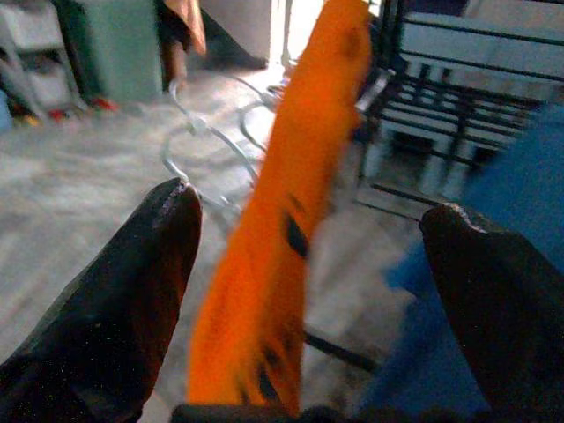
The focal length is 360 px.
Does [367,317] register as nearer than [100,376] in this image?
No

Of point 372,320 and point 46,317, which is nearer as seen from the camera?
point 46,317

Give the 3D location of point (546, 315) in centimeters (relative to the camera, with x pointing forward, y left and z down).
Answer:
(6.0, -4.5, 1.8)

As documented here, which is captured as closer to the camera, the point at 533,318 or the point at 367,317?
the point at 533,318

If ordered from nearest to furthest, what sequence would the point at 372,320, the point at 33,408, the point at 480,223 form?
1. the point at 33,408
2. the point at 480,223
3. the point at 372,320

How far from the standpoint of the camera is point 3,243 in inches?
42.05

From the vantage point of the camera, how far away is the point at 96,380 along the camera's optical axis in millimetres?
59

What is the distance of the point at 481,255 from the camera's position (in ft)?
0.243

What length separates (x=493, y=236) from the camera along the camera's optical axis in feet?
0.248

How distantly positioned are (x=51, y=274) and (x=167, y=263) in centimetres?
112.2

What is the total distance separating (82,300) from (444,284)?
0.080 meters

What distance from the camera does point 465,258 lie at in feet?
0.261

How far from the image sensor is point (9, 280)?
968 millimetres

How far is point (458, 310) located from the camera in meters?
0.083

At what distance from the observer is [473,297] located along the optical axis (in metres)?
0.077

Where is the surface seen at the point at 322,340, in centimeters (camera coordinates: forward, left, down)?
(87.0, -9.7, 32.5)

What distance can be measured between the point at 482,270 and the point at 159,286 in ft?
0.216

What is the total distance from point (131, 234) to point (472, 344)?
0.247ft

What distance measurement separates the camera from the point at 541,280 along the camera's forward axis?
0.210ft

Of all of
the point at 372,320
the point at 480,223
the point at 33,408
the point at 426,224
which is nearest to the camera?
the point at 33,408

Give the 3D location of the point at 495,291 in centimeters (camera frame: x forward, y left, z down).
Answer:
(7.0, -4.2, 1.6)
